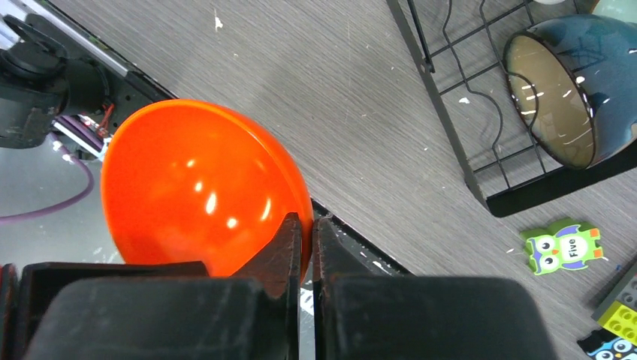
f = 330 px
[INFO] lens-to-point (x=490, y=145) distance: 349 millimetres
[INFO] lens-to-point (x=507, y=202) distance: 314 millimetres
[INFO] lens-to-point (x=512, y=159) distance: 349 millimetres
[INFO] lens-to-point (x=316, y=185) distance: 395 millimetres
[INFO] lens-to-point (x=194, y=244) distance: 176 millimetres
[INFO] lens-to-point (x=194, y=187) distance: 169 millimetres
